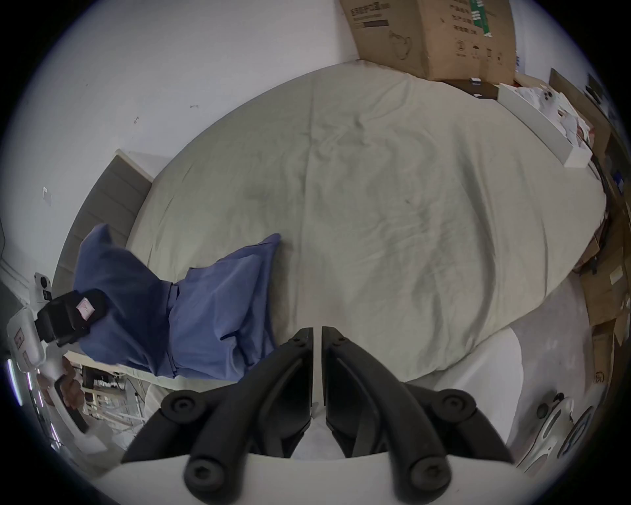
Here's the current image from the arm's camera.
### Estimate the camera's range to point 435,261.
[a] 17.0cm
[b] 29.8cm
a

### Checking: how far is point 435,261 from point 268,330?
[a] 19.8cm
[b] 29.4cm
a

### Need the closer of point 344,396 and point 268,330 to the camera.
[a] point 268,330
[b] point 344,396
b

### Which is closer to where the photo was taken from, point 396,252 or point 406,175?
[a] point 396,252
[b] point 406,175
a

### Between point 396,252 and point 406,175, what's the distance?
[a] 36.8cm
[b] 25.1cm
[c] 11.7cm
[d] 17.2cm
c

### Depth estimate for point 470,171, please.
[a] 18.9cm
[b] 34.6cm
a

### If you measured straight from point 470,171 to point 391,257 with a ruler, what would you get?
[a] 11.0cm
[b] 18.7cm
[c] 31.6cm
[d] 6.5cm
b

### Can you tell how far point 391,257 is from the camera?
[a] 18.9cm
[b] 32.8cm
a

